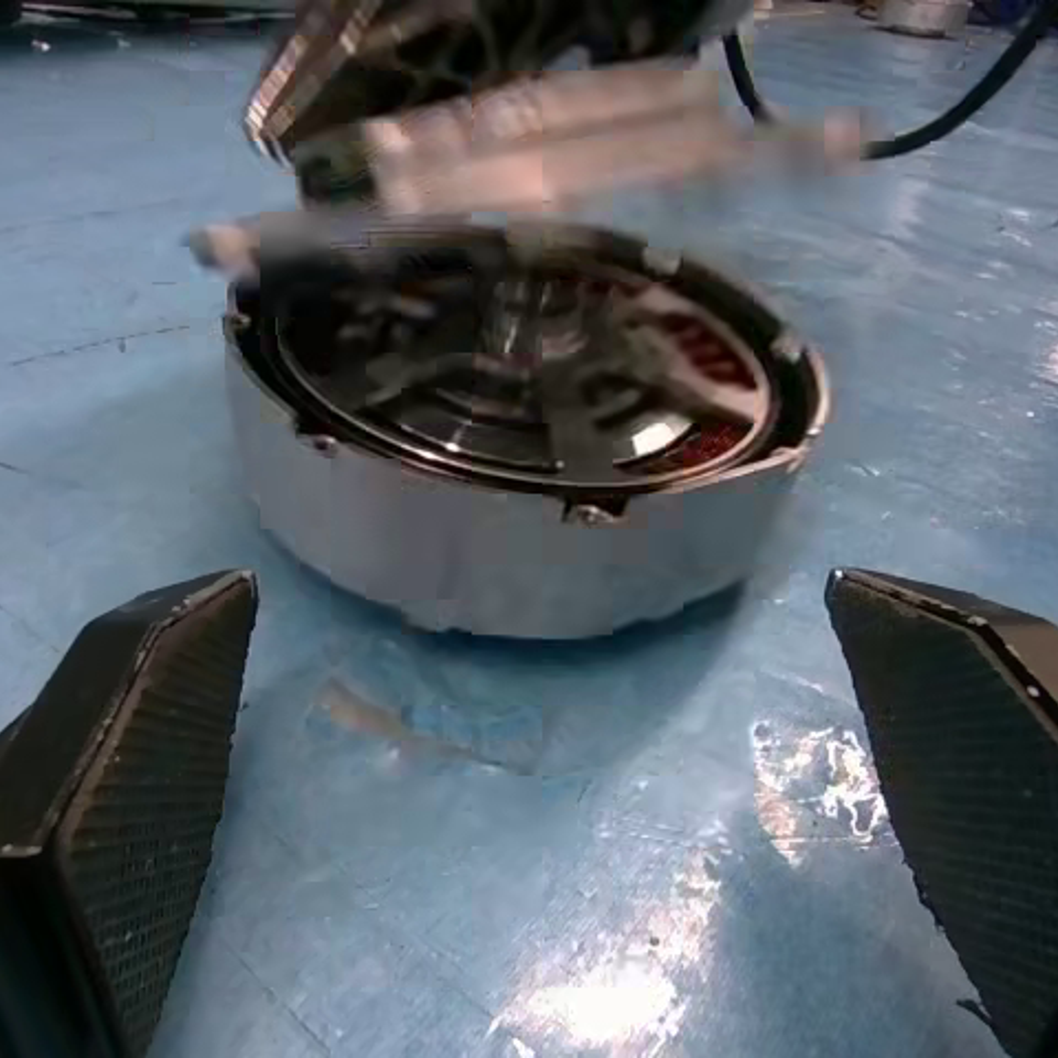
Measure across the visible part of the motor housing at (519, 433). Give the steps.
True span ≈ 8.1 cm
Edges: (236, 433), (818, 433)
Span in pixels = 818 - 236 = 582 px
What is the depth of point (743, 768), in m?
0.113
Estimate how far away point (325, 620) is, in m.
0.129
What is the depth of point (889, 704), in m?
0.093
